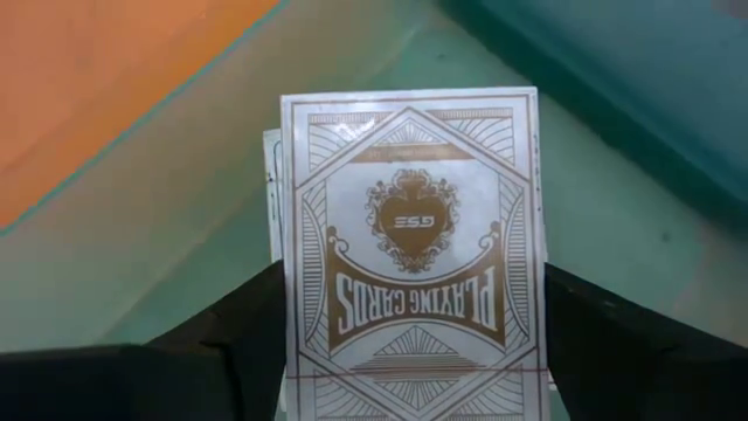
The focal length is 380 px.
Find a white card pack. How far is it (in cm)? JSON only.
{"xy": [409, 235], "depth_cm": 9.9}
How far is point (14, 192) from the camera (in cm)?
15.7
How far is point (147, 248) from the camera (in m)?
0.155
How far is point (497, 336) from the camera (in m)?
0.094
